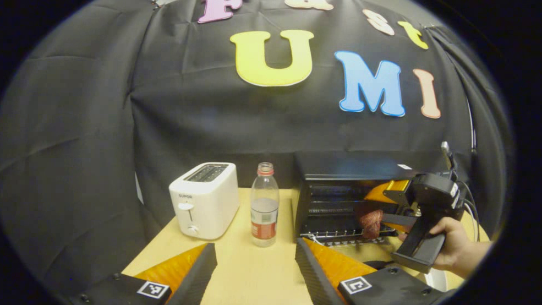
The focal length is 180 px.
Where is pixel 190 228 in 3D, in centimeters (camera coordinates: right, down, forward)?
(-20.2, 21.9, 37.3)

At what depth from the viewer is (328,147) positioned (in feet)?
2.299

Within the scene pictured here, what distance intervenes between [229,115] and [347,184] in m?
0.517

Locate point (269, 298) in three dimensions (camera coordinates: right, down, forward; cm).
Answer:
(0.9, 30.1, 21.8)

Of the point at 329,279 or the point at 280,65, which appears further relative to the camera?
the point at 280,65

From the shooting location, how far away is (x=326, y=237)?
379mm

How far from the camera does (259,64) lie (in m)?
0.635

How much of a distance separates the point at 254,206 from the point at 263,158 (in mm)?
362

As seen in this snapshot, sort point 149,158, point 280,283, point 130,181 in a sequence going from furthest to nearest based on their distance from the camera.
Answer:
point 149,158
point 130,181
point 280,283

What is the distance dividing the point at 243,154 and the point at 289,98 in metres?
0.312

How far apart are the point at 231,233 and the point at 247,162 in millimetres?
351

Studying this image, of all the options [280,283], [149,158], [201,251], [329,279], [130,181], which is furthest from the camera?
[149,158]

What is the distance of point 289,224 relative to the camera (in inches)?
18.69

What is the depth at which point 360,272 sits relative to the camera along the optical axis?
7.4 cm

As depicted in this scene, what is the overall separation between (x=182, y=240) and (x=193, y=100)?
1.923 ft

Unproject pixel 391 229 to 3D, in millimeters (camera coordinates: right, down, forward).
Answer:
(345, 225, 359)

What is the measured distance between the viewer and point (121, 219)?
1.613ft

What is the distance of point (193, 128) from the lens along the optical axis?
666mm

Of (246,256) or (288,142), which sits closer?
(246,256)

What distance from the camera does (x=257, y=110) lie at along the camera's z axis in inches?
26.35

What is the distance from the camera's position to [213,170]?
0.490 m

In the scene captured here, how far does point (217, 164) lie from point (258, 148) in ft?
0.668

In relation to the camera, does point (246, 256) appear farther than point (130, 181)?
No
